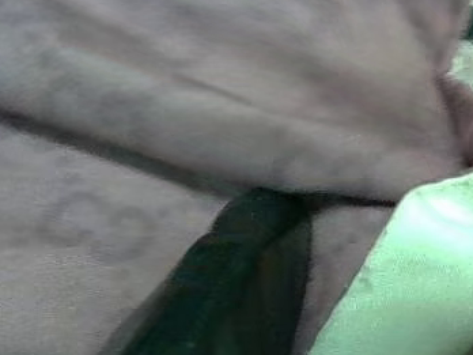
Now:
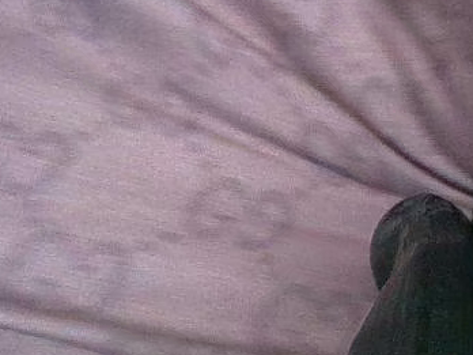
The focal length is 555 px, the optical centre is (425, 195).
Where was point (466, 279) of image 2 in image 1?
moved
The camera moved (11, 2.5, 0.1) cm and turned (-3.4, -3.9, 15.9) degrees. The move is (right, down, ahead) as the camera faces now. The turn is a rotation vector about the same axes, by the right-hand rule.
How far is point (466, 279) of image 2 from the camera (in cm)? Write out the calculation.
In image 1: it moved, so can't triangulate
Estimated depth ≈ 6.6 cm
